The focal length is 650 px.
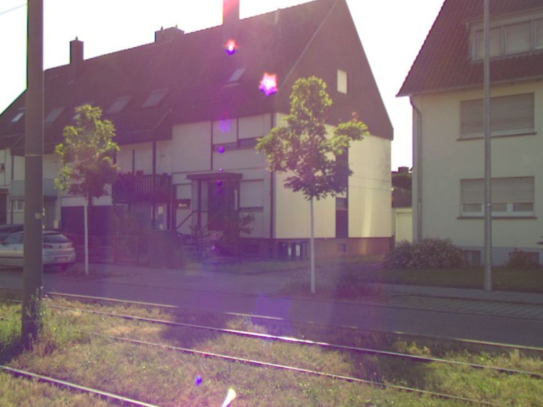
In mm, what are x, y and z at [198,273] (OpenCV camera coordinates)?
(-2320, 2150, 20100)

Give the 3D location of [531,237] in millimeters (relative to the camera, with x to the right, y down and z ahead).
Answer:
(8194, 1055, 21479)

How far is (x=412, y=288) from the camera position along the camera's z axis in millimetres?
15964

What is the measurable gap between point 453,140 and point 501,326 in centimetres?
1384

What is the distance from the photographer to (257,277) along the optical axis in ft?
62.6

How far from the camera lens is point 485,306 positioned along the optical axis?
42.4 ft

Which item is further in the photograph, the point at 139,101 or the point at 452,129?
the point at 139,101

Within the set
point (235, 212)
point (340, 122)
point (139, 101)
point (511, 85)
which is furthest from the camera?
point (139, 101)

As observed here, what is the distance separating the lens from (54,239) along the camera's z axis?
22056 millimetres

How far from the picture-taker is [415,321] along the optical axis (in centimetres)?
1043

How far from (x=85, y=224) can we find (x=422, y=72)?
1953 centimetres

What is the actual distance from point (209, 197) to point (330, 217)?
5830 millimetres

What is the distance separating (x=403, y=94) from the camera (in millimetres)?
23244

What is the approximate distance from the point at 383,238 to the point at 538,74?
16054 mm

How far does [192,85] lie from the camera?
31653 millimetres

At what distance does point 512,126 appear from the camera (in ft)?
72.3

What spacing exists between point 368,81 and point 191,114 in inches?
389

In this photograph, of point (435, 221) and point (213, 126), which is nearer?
point (435, 221)

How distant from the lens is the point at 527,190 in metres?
21.7

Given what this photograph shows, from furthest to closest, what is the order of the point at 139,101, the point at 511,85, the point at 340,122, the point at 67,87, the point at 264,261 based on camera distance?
the point at 67,87 > the point at 139,101 > the point at 264,261 > the point at 511,85 > the point at 340,122

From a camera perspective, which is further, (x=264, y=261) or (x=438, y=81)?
(x=264, y=261)

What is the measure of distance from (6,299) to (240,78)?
19463 mm

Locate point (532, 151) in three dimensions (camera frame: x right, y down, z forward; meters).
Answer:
(8.21, -1.60, 21.54)
